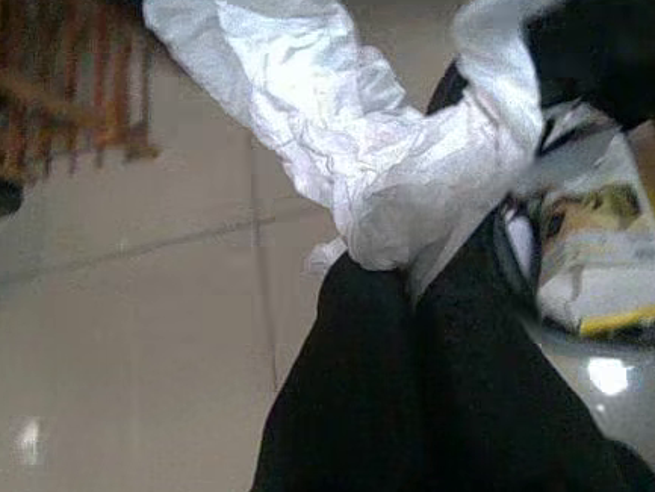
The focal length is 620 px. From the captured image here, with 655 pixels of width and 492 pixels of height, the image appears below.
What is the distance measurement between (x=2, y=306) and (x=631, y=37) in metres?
0.806

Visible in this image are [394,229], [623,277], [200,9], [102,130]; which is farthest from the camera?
[102,130]

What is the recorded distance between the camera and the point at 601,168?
0.492 m

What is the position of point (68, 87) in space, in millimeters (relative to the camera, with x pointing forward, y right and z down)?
(761, -317, -195)

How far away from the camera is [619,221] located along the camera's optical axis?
17.94 inches

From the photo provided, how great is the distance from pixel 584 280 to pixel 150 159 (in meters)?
0.553

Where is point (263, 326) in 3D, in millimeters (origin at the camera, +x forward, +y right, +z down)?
(710, -72, 90)

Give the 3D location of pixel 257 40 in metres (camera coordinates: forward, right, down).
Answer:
(0.101, -0.011, -0.034)

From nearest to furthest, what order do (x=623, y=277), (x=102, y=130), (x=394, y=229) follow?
(x=394, y=229)
(x=623, y=277)
(x=102, y=130)

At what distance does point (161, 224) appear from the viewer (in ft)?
2.536

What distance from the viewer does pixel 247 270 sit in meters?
0.726

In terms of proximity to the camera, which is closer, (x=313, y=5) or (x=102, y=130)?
(x=313, y=5)

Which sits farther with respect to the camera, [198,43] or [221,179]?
[221,179]

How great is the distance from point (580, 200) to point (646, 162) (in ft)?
0.352

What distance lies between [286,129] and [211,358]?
0.657m

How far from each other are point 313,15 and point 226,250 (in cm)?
65.0

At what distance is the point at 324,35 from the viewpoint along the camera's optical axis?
101 mm

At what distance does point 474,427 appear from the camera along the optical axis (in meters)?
0.061

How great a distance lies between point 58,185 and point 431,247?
33.09 inches

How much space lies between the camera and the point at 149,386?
751mm

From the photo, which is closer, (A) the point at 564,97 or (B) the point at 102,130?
(A) the point at 564,97

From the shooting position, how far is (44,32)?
780 millimetres

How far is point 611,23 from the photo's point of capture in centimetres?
43.3
